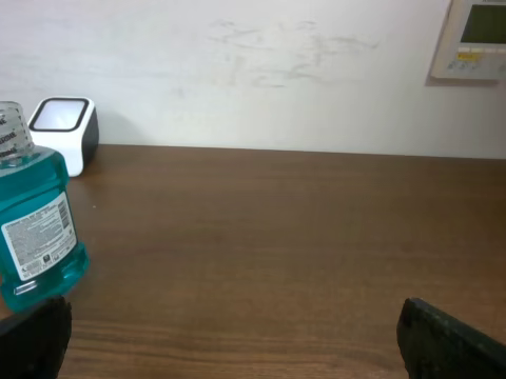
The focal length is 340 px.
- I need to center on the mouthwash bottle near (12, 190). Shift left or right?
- left
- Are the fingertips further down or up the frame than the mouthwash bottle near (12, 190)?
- down
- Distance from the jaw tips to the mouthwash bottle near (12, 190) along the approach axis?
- 15.1 cm
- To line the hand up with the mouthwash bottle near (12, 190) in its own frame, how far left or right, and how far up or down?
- left: 16.1 cm, down: 3.2 cm
